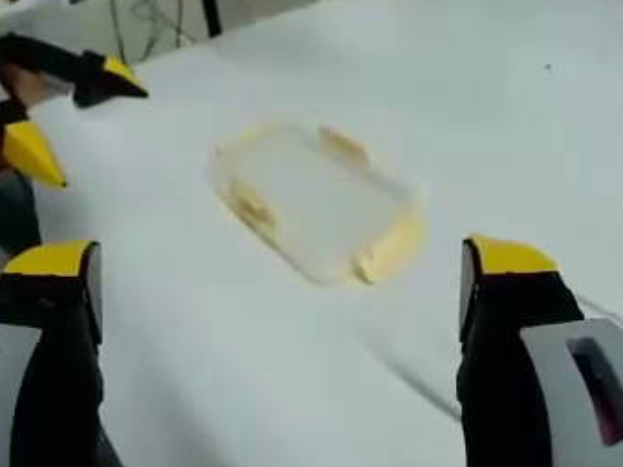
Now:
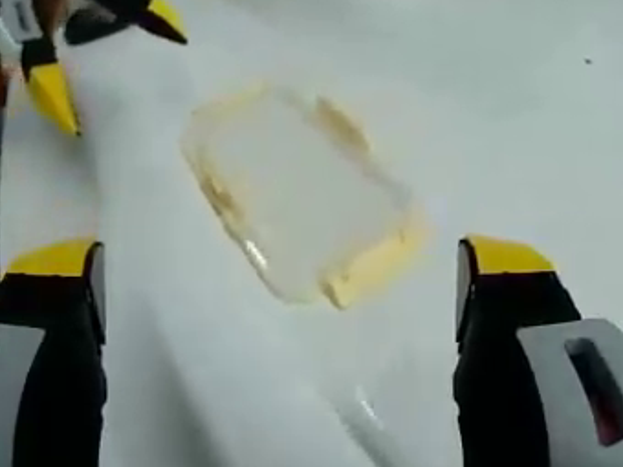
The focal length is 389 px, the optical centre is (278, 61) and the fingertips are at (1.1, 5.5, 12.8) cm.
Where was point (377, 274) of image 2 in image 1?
[397, 251]
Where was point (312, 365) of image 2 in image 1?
[349, 334]
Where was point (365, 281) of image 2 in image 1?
[388, 258]
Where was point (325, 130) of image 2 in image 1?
[327, 152]
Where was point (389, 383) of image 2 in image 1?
[420, 345]
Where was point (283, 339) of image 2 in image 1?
[320, 316]
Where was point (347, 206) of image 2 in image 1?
[359, 206]
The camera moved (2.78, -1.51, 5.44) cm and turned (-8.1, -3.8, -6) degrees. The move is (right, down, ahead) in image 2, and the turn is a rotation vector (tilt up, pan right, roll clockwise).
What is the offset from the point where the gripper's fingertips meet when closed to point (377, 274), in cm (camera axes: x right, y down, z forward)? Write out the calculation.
Same point in image 1: (397, 251)
Lens distortion: large, but it mostly cancels out here
Without the rotation = (397, 251) rotated by (8.1, 3.8, 6) degrees = (401, 202)
Disparity in y = 202 - 274 = -72 px
Pixels from centre = 202 - 61 = 141 px
Depth = (focal length · move down - pixels from centre · move ahead) / disparity = (389 · (-1.51) - 141 · 5.44) / (-72) = (-587.39 - 767.04) / (-72) = -1354.43 / (-72) = 18.8 cm
Right of the camera ≈ 5.5 cm
Down from the camera ≈ 11.9 cm
Offset = (right, down, depth) - fingertips = (5.5, 11.9, 18.8) - (1.1, 5.5, 12.8) = (4.4, 6.4, 6.0) cm
Would closing now pinch that exact spot? no
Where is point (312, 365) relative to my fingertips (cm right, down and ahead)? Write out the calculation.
Same point in image 1: (349, 334)
Lens distortion: too large to triangulate
Depth ≈ 15.0 cm
Right of the camera ≈ 1.7 cm
Down from the camera ≈ 15.2 cm
Offset = (right, down, depth) - fingertips = (1.7, 15.2, 15.0) - (1.1, 5.5, 12.8) = (0.6, 9.7, 2.2) cm
Would closing now pinch that exact spot? no
